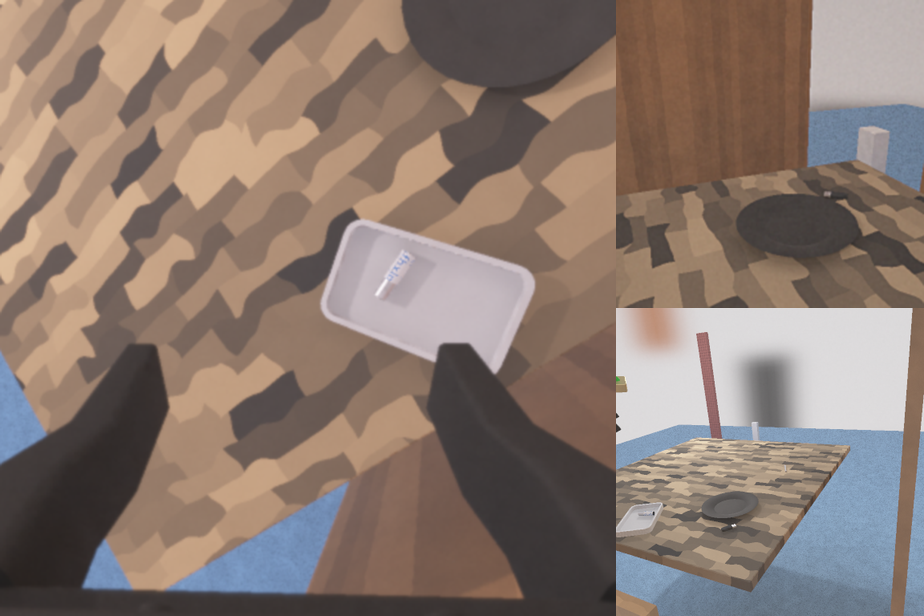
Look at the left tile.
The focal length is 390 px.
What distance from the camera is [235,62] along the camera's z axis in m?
0.420

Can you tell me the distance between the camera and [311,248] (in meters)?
0.416

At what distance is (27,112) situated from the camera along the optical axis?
518 millimetres

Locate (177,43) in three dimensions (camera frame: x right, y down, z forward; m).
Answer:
(-0.154, -0.312, 0.438)

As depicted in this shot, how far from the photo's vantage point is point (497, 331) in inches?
14.57

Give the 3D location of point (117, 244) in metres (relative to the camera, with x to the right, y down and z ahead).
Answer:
(-0.250, -0.083, 0.492)

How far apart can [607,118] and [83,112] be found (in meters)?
0.574

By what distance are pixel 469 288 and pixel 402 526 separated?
0.607 meters

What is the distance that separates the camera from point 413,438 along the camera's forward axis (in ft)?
1.329

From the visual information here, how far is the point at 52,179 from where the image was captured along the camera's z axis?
0.515 m

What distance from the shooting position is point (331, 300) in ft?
1.352

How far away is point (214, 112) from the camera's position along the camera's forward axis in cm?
43.3

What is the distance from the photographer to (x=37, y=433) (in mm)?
1749

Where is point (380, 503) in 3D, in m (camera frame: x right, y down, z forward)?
(0.163, 0.450, 0.948)
